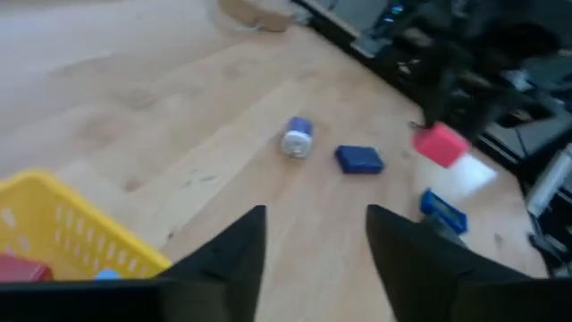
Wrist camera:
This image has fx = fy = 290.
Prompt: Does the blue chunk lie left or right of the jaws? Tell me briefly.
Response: From what I can see, right.

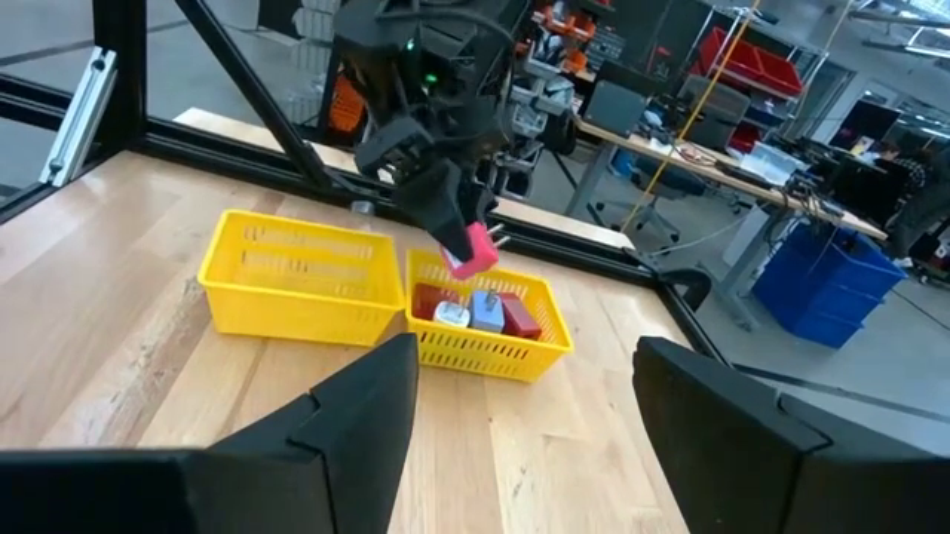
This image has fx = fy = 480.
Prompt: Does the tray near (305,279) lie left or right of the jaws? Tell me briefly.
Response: From what I can see, left.

